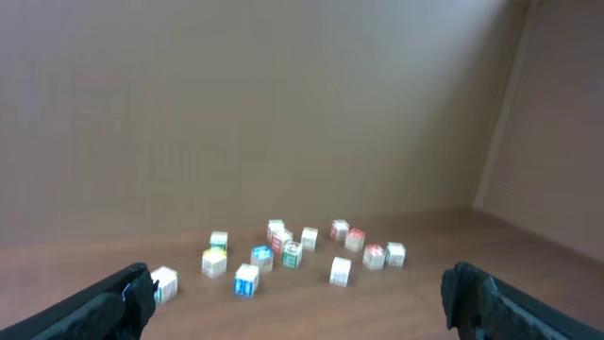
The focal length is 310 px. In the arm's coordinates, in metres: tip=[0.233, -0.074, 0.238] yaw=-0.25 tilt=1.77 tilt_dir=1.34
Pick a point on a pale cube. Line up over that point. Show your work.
Pale cube: at (164, 275)
Spot straight below the gripper: below the image
Error right in the image ~ -0.173 m
Error up in the image ~ 0.311 m
Image right, in the arm's axes = (cos(yaw), sin(yaw)) = (cos(-0.25), sin(-0.25)) = (0.969, -0.247)
Image up, in the arm's axes = (-sin(yaw), cos(yaw)) = (0.247, 0.969)
Move = error right * image right + error up * image up = -0.173 * (0.969, -0.247) + 0.311 * (0.247, 0.969) = (-0.091, 0.344) m
Goal = tip + move = (0.233, -0.074) + (-0.091, 0.344) = (0.142, 0.270) m
Distance to move = sqrt((-0.091)**2 + 0.344**2) = 0.356 m
Lined up before moving (within 0.02 m)? 0.356 >= 0.02, so no
